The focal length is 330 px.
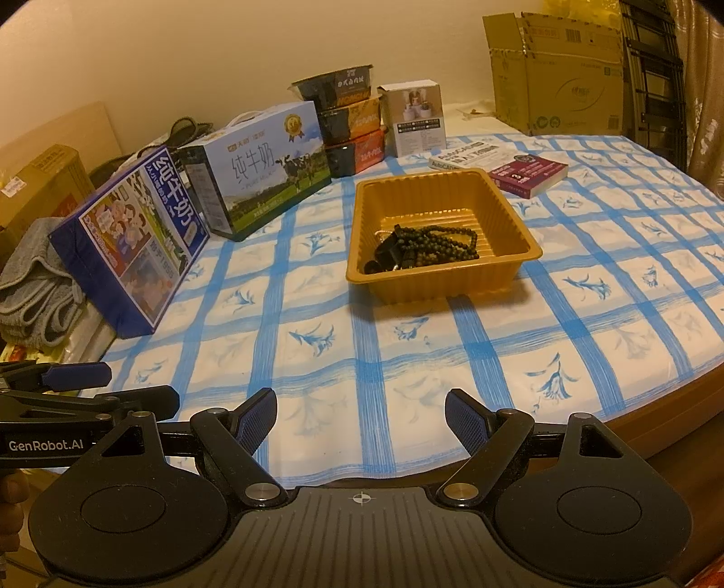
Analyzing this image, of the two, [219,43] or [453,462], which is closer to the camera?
[453,462]

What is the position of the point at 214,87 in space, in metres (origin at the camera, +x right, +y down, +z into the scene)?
(-0.601, -0.929, 1.071)

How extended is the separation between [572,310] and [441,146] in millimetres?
613

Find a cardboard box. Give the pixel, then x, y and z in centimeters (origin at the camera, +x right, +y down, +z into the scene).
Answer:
[556,73], at (57.1, -69.9, 67.3)

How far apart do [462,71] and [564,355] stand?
52.55 inches

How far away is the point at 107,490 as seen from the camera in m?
0.046

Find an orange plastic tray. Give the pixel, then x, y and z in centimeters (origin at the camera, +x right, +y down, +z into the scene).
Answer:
[362,235], at (0.2, -9.8, 42.5)

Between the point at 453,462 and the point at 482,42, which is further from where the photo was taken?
the point at 482,42

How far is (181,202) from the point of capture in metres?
0.567

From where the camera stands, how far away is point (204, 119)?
1.151 metres

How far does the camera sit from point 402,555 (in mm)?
41

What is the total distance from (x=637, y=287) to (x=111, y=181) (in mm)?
775

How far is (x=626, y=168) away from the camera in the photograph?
23.62 inches

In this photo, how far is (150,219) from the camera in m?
0.474

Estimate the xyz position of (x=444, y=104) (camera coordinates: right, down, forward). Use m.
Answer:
(0.350, -0.875, 1.194)

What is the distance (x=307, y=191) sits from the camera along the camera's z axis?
2.282 ft

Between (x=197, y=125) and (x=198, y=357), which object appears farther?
(x=197, y=125)

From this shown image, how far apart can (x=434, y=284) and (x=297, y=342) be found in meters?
0.168

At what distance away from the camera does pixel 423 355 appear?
33.2 cm
